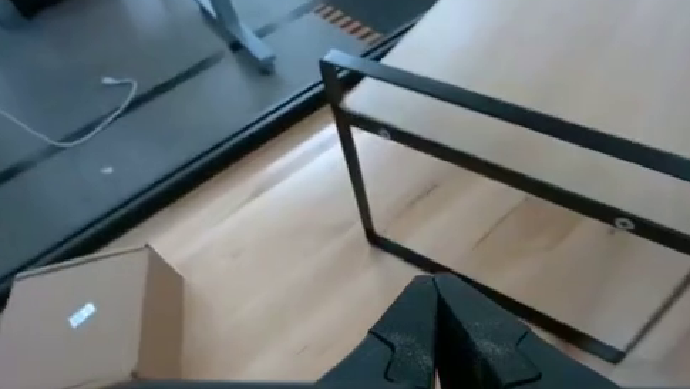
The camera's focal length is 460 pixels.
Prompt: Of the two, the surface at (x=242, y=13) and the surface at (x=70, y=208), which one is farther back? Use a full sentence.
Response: Seen from the camera, of the surface at (x=242, y=13) and the surface at (x=70, y=208) the further one is the surface at (x=242, y=13).

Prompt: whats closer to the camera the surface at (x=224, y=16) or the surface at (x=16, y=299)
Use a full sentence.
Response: Between the surface at (x=224, y=16) and the surface at (x=16, y=299), the one more in the foreground is the surface at (x=16, y=299).

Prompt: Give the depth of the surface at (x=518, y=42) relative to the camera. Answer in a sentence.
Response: The camera's distance to the surface at (x=518, y=42) comes out to 0.9 feet.

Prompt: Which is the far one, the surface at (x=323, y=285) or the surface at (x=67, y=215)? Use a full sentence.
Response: Between the surface at (x=323, y=285) and the surface at (x=67, y=215), the more distant from the lens is the surface at (x=67, y=215).

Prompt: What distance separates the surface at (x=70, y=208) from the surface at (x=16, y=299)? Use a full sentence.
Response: A string stretched from the surface at (x=70, y=208) to the surface at (x=16, y=299) would measure 4.9 feet.

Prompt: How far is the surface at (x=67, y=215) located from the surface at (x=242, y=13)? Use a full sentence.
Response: Between the surface at (x=67, y=215) and the surface at (x=242, y=13), the distance is 4.0 feet.

